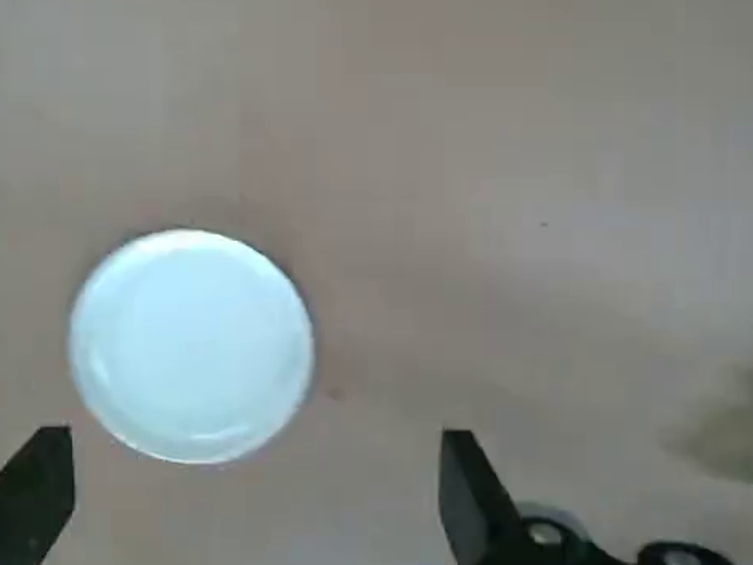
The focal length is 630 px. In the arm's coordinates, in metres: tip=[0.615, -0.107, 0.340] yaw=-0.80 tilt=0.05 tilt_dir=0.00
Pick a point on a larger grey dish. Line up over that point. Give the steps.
Larger grey dish: at (191, 345)
Where the gripper would land: (273, 265)
Gap right in the image ≈ -0.066 m
Gap up in the image ≈ -0.065 m
Image right, in the arm's axes = (cos(yaw), sin(yaw)) = (cos(-0.80), sin(-0.80)) = (0.697, -0.717)
Image up, in the arm's axes = (-sin(yaw), cos(yaw)) = (0.717, 0.697)
Move = gap right · image right + gap up · image up = -0.066 · (0.697, -0.717) + (-0.065) · (0.717, 0.697) = (-0.093, 0.002) m
Target = tip + move = (0.615, -0.107) + (-0.093, 0.002) = (0.522, -0.105) m
Distance to move = √((-0.093)² + 0.002²) = 0.093 m
Lined up before the move (within 0.02 m)? 0.093 ≥ 0.02, so no
